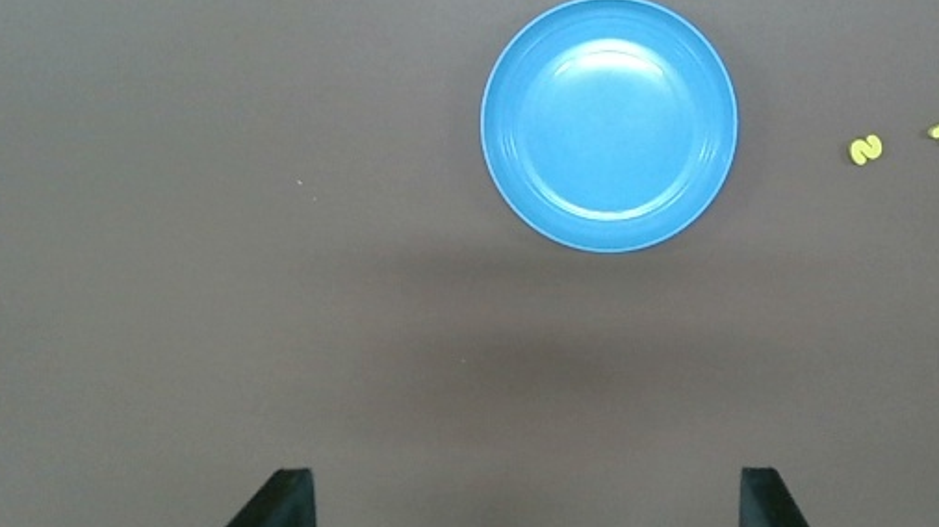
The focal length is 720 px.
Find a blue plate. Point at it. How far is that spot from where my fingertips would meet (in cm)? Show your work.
Where the fingertips would meet: pixel (530, 484), depth ≈ 16.4 cm
Blue plate: pixel (609, 123), depth ≈ 56.9 cm
Forward = object depth − fingertip depth = 56.9 − 16.4 = 40.5 cm
Right of the fingertips ≈ 3.7 cm
Down from the fingertips ≈ -13.3 cm
Straight-line distance = √(forward² + right² + down²) = √(40.5² + 3.7² + (-13.3)²) = 42.8 cm
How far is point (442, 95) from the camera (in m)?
0.576
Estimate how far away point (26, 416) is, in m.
0.630
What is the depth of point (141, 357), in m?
0.619
